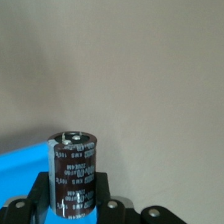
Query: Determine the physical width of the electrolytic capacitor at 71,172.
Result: 28 millimetres.
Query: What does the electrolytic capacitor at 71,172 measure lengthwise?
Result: 53 millimetres.
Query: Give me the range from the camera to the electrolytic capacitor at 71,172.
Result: 140 millimetres.
